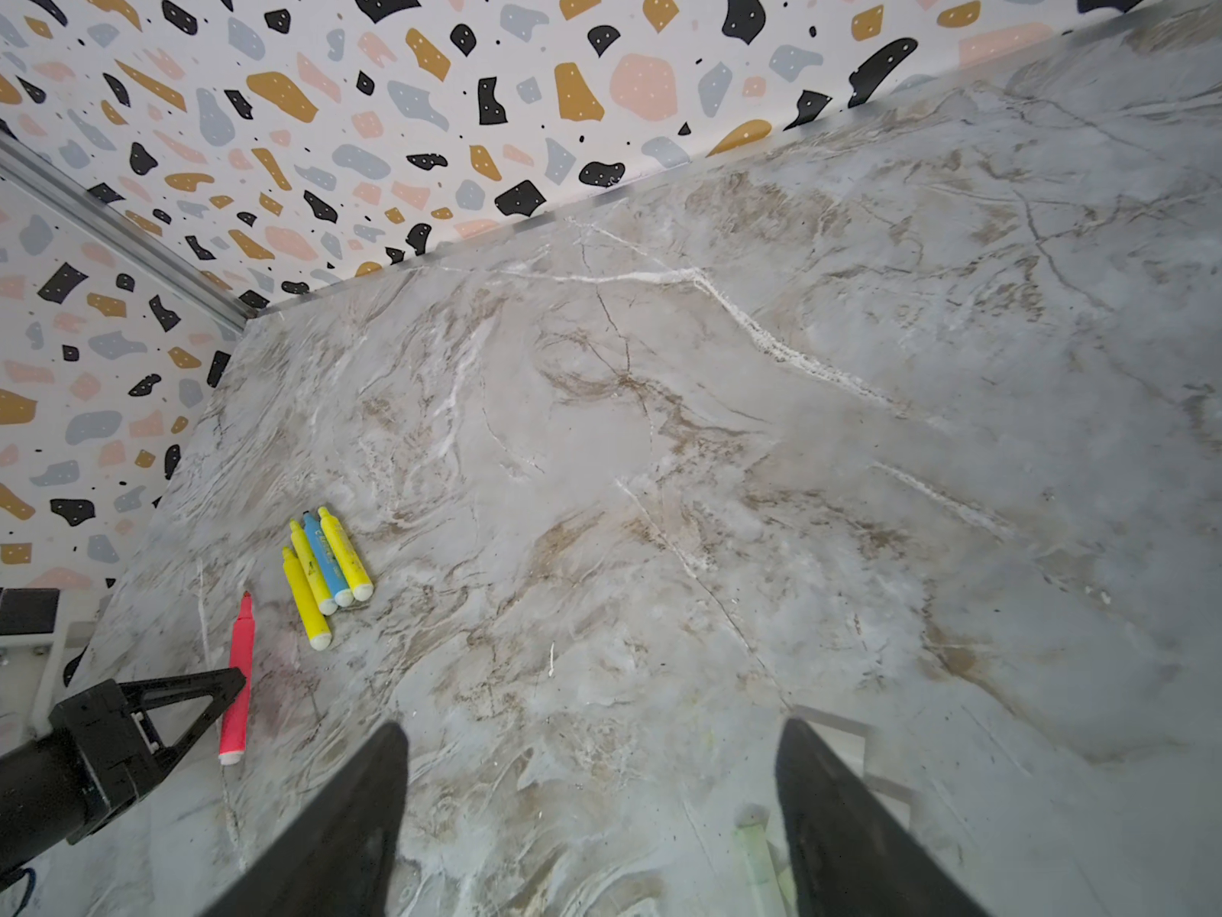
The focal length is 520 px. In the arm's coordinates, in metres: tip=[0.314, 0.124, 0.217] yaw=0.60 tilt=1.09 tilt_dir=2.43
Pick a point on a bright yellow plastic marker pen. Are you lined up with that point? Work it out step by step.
Bright yellow plastic marker pen: at (346, 555)
Spot straight below the gripper: (776, 778)
Gap right in the picture ≈ -0.319 m
Gap up in the picture ≈ 0.159 m
Picture right, in the arm's axes = (cos(yaw), sin(yaw)) = (cos(0.60), sin(0.60)) = (0.825, 0.565)
Picture up, in the arm's axes = (-sin(yaw), cos(yaw)) = (-0.565, 0.825)
Move = gap right · picture right + gap up · picture up = -0.319 · (0.825, 0.565) + 0.159 · (-0.565, 0.825) = (-0.353, -0.049) m
Target = tip + move = (0.314, 0.124) + (-0.353, -0.049) = (-0.039, 0.075) m
Distance to move = √((-0.353)² + (-0.049)²) = 0.356 m
Lined up (within 0.02 m)? 0.356 ≥ 0.02, so no
